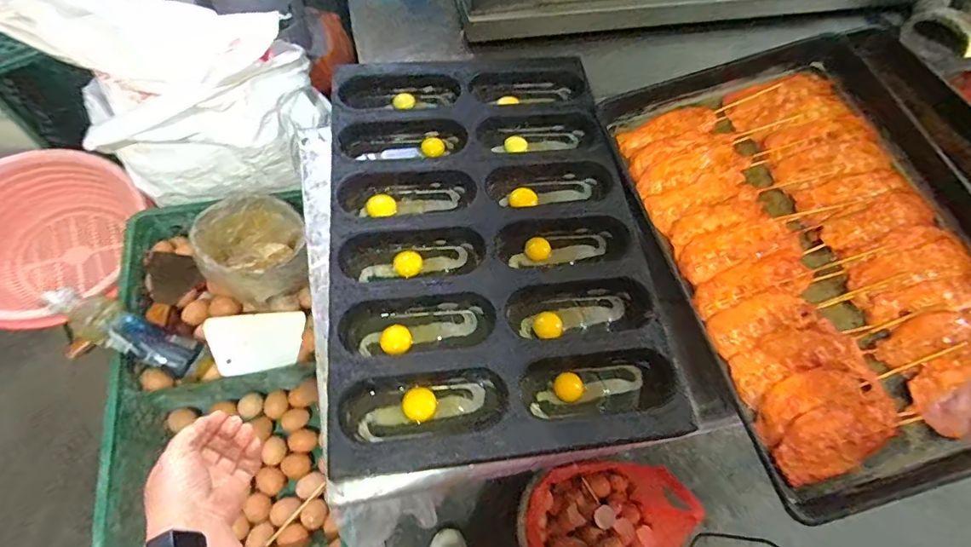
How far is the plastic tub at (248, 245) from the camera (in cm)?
82.2
